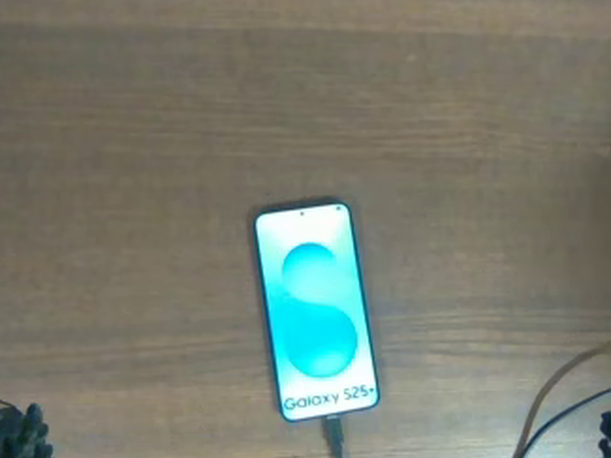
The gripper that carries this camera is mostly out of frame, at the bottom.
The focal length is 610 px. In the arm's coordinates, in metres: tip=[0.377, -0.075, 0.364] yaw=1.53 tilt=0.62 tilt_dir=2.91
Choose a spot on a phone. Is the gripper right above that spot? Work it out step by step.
Phone: pixel (322, 346)
Spot straight below the gripper: (267, 349)
Error right in the image ~ 0.040 m
Error up in the image ~ 0.003 m
Image right, in the arm's axes = (cos(yaw), sin(yaw)) = (cos(1.53), sin(1.53)) = (0.041, 0.999)
Image up, in the arm's axes = (-sin(yaw), cos(yaw)) = (-0.999, 0.041)
Move = error right * image right + error up * image up = 0.040 * (0.041, 0.999) + 0.003 * (-0.999, 0.041) = (-0.001, 0.040) m
New position = tip + move = (0.377, -0.075) + (-0.001, 0.040) = (0.376, -0.035) m
Distance to move = sqrt((-0.001)**2 + 0.040**2) = 0.040 m
Lined up (within 0.02 m)? 0.040 >= 0.02, so no
